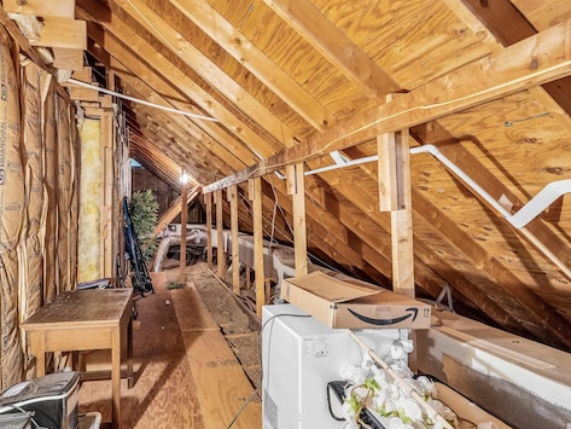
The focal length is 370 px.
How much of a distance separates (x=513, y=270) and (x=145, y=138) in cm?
630

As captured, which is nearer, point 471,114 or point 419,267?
point 471,114

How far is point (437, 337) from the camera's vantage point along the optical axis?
77.7 inches

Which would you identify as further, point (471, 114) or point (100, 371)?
point (100, 371)

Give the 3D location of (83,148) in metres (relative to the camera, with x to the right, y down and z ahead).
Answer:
(-1.95, -0.64, 3.43)

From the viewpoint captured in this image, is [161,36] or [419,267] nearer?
[161,36]

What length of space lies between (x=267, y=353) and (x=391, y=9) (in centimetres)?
153

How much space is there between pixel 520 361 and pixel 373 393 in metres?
0.84

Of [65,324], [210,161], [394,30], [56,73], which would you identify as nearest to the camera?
[394,30]

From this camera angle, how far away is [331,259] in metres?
5.03

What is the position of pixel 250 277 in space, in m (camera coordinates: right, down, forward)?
(-0.62, 1.08, 6.32)

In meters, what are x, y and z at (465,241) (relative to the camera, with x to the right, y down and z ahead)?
(1.08, 0.16, 2.32)

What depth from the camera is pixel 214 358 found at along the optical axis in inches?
119

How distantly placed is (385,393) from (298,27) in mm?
1310

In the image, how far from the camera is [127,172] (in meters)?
6.67

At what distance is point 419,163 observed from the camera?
76.0 inches

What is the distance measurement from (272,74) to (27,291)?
69.5 inches

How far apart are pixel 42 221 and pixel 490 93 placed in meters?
2.40

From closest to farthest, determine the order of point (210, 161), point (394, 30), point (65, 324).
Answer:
point (394, 30) → point (65, 324) → point (210, 161)

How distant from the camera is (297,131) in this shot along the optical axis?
2.48 meters

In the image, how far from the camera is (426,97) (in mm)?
1350

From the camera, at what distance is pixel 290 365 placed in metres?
1.46

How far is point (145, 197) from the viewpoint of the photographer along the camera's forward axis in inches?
240
